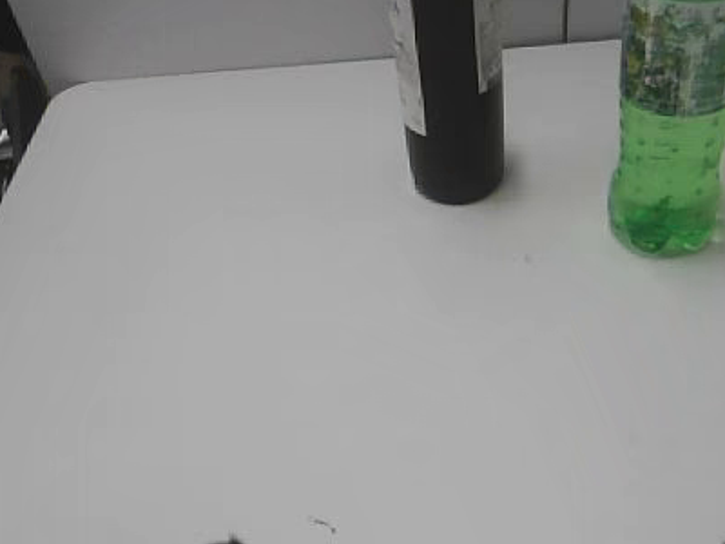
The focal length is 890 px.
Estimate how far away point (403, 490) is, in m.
0.383
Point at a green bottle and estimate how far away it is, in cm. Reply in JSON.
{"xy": [691, 9], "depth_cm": 37.8}
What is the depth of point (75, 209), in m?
0.519
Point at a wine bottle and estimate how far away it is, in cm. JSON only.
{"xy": [444, 4], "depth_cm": 43.4}
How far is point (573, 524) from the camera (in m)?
0.369
